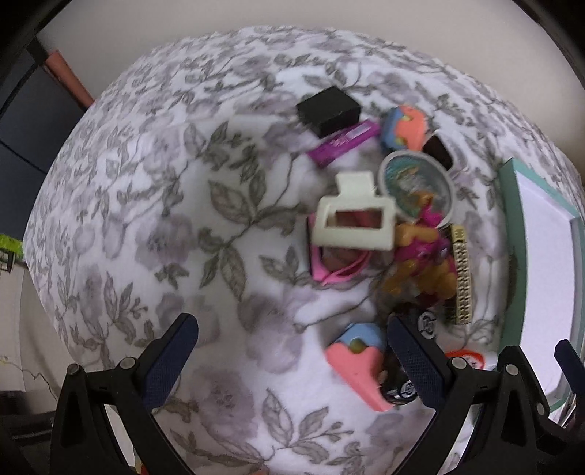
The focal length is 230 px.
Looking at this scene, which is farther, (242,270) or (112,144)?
(112,144)

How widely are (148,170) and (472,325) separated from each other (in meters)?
0.382

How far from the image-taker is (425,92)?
0.216 meters

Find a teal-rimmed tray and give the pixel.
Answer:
(512, 255)

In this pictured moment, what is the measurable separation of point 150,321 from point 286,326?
12.9 centimetres

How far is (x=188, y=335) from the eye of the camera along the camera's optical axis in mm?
92

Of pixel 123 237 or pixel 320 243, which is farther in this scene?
pixel 123 237

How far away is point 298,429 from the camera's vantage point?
14.4 cm

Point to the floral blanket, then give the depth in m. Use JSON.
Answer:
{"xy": [153, 226], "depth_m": 0.196}

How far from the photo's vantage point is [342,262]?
174 mm

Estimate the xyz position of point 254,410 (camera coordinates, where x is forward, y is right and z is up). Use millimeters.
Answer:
(150, -31, -131)

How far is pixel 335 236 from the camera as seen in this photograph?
0.145 meters

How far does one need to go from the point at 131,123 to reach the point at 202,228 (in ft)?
0.853

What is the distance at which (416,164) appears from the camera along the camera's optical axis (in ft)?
0.522

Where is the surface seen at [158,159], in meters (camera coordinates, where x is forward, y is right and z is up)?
(0.216, -0.157, 0.109)

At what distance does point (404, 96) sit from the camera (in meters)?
0.215

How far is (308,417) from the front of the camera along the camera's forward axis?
0.146 metres

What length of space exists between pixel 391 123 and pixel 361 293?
0.174 m

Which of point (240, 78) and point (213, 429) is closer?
point (213, 429)
